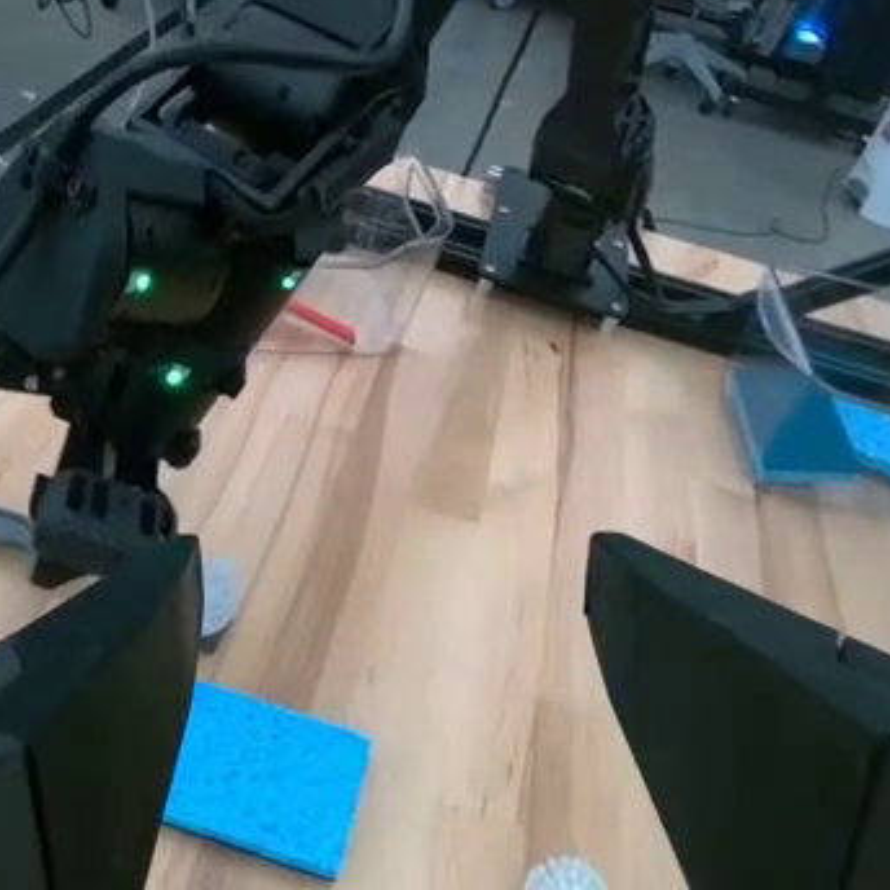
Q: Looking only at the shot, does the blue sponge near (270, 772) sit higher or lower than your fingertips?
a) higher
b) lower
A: b
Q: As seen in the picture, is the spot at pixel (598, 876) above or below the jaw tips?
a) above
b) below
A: b
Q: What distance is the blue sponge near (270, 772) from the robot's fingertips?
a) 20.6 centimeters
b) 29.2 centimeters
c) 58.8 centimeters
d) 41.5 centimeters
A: b
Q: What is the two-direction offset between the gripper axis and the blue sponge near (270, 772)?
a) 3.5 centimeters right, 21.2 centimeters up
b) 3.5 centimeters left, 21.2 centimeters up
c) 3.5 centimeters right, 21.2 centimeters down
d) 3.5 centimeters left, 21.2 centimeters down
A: d
